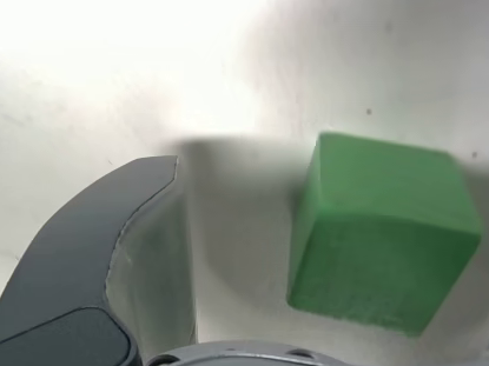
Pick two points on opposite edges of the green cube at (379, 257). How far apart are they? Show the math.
Real span ≈ 5.5 cm
Opposite edges: (364, 323), (407, 144)
Span in pixels = √((407 − 364)² + (323 − 144)²) = 184 px
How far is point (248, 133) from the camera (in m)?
0.151
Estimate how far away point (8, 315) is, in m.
0.076
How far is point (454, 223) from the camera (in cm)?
10.9
